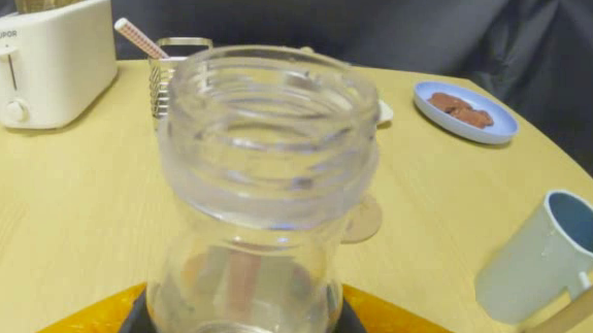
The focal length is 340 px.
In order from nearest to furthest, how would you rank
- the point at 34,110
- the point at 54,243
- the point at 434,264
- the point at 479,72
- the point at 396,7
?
the point at 54,243 < the point at 434,264 < the point at 34,110 < the point at 396,7 < the point at 479,72

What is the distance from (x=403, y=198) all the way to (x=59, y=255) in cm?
32.1

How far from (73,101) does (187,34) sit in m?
0.440

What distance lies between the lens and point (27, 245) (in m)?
0.200

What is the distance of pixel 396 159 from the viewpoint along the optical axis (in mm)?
405

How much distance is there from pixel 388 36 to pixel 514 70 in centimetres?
50.0

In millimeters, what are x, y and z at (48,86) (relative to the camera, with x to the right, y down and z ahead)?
(-272, -103, 292)

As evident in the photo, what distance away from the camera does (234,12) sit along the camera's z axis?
26.78 inches

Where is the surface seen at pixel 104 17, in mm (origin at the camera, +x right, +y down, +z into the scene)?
(-262, -242, 374)

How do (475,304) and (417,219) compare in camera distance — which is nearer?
(475,304)

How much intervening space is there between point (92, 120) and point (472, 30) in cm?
96.7

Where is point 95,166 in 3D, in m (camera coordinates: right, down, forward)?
(-0.202, 0.001, 0.299)

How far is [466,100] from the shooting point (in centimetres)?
59.7

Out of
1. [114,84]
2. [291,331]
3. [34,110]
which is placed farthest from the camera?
[114,84]

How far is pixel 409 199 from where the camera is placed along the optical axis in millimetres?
336

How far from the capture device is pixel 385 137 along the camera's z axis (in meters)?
0.449

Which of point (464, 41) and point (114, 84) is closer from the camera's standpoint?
point (114, 84)

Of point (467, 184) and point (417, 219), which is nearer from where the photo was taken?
point (417, 219)

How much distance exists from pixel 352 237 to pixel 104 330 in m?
0.218

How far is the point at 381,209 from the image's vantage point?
31.5 centimetres

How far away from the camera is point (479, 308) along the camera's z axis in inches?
8.62

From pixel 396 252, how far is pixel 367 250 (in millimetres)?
26

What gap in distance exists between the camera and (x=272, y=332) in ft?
0.333
